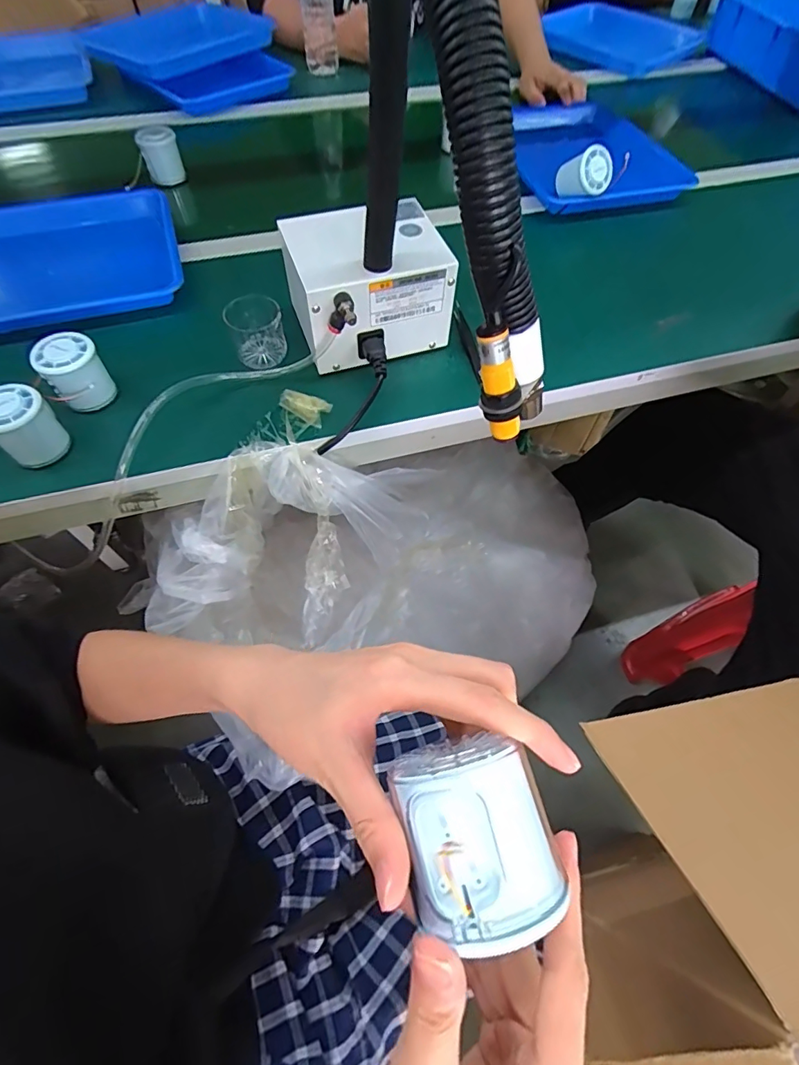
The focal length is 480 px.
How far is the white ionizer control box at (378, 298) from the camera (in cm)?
53.2
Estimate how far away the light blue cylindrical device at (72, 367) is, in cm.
49.4
